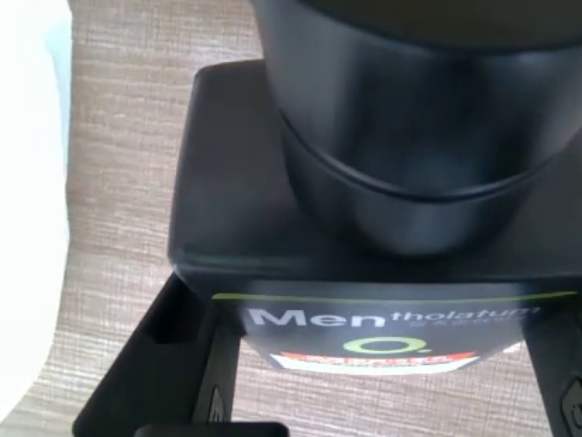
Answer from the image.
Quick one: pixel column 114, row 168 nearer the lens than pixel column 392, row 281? no
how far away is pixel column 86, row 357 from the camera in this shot 28.8 centimetres
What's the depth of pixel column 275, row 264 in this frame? 7.0 centimetres
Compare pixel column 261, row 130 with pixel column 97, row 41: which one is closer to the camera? pixel column 261, row 130
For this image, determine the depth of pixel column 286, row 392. 26.5 centimetres
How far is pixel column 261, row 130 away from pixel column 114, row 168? 21.2 centimetres
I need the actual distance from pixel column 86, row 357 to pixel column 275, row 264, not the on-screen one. 26.3 centimetres
